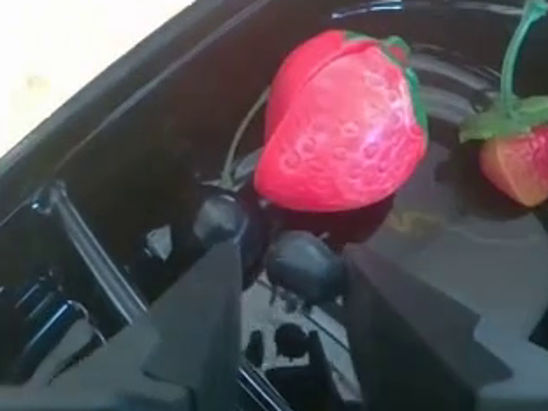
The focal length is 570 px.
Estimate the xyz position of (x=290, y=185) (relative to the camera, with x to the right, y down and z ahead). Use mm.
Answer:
(4, -5, 134)

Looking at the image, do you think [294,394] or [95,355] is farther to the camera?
[294,394]

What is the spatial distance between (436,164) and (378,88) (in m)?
0.046

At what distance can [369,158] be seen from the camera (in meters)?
0.133

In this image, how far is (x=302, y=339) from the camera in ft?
0.460

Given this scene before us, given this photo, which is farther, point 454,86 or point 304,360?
point 454,86

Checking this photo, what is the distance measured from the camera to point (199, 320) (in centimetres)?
7.1

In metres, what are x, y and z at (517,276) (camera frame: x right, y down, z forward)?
(0.064, 0.019, 0.155)

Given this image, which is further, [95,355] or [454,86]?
[454,86]

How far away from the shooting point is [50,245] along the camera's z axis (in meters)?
0.127

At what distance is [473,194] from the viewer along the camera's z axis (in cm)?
16.4

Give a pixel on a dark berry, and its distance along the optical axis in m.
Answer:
[304,267], 0.132 m

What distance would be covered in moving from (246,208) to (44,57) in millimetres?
97

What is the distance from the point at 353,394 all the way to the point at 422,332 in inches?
2.81

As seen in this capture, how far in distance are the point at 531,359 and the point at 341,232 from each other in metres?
0.092

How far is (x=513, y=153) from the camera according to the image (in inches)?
5.93

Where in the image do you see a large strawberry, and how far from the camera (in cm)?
(345, 125), 13.0 cm

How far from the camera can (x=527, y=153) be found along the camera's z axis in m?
0.150

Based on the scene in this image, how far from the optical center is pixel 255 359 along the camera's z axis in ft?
0.448
